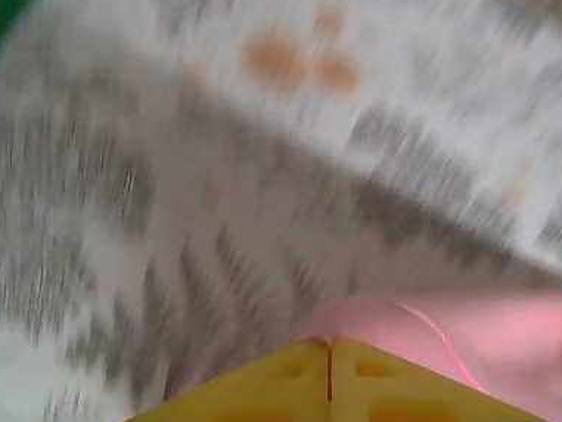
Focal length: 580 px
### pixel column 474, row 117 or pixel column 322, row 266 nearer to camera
pixel column 322, row 266

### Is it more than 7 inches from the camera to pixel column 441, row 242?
yes

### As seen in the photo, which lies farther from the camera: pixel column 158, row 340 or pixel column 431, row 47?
pixel column 431, row 47

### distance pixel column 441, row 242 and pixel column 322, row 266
around 3.2 inches

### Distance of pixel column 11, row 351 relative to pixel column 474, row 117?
around 11.9 inches

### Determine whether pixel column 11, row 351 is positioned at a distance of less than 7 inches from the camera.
no

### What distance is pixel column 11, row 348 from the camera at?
around 9.4 inches

